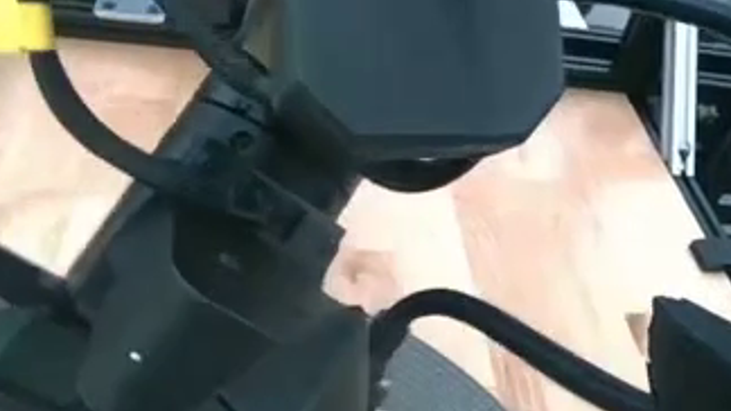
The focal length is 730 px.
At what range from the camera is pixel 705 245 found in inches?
19.32

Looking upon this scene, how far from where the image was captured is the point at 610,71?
2.065ft

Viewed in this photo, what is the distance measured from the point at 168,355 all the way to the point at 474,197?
37.2 cm

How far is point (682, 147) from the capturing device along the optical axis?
564mm

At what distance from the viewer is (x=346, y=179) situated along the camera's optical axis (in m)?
0.215

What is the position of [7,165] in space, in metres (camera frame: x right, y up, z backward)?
(-0.213, 0.024, -0.459)

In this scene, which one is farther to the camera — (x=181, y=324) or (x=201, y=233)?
(x=201, y=233)

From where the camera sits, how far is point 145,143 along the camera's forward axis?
492mm

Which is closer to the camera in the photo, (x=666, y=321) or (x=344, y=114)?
(x=666, y=321)

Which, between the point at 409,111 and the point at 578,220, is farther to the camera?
the point at 578,220

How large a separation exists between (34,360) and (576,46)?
0.577 meters

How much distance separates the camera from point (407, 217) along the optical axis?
1.560ft

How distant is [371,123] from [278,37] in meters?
0.025

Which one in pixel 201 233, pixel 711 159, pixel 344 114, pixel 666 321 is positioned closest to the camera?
pixel 666 321

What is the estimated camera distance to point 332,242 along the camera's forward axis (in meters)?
0.204

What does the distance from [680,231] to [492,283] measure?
16.4 centimetres

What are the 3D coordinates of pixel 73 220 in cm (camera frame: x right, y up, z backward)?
(-16.6, -0.8, -43.5)

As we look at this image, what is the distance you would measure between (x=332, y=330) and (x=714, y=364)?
0.046 meters

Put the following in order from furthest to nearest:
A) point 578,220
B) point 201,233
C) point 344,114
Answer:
point 578,220 → point 201,233 → point 344,114

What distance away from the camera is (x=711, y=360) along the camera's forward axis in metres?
0.081

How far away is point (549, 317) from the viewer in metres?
0.429

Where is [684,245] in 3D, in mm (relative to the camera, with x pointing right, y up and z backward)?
(226, -28, -498)

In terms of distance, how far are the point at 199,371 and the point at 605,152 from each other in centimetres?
47.7
